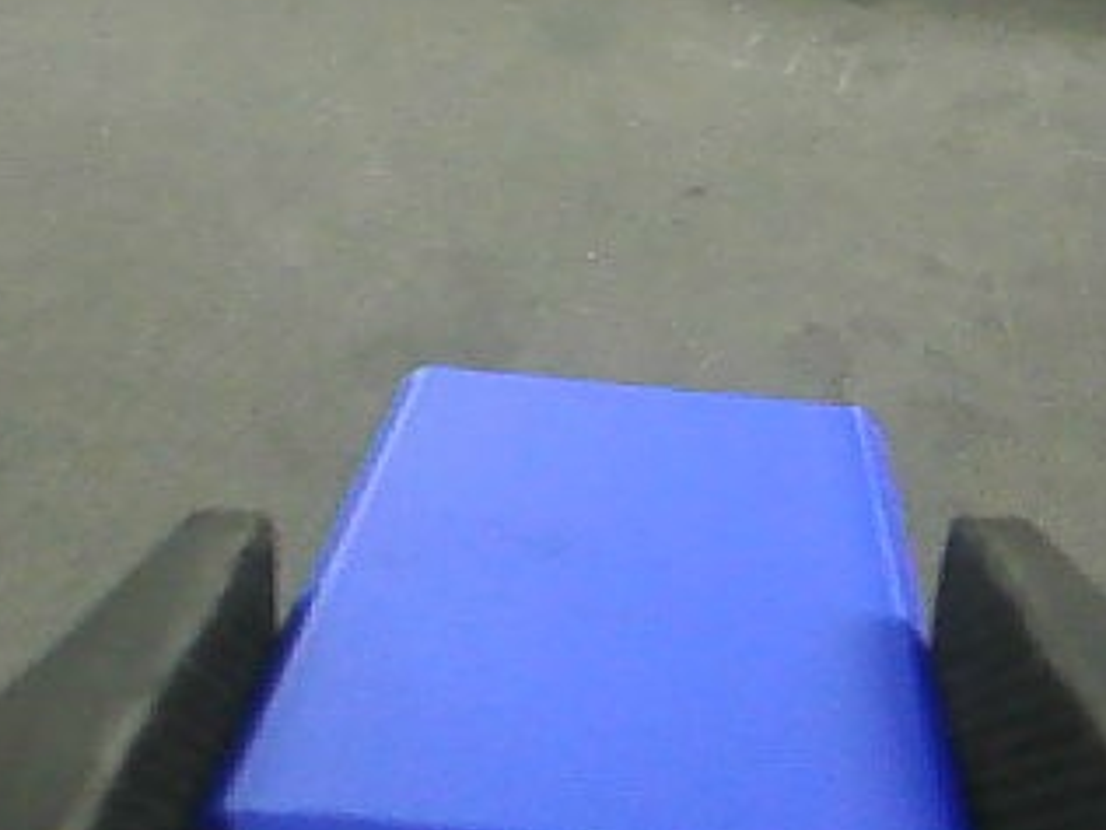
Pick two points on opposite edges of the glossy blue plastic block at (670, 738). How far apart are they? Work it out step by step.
True size ≈ 4.1 cm
Opposite edges: (250, 738), (943, 738)
Size in pixels = 943 - 250 = 693 px
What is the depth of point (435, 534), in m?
0.12
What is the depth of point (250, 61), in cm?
60.9
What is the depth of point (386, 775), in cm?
9.6
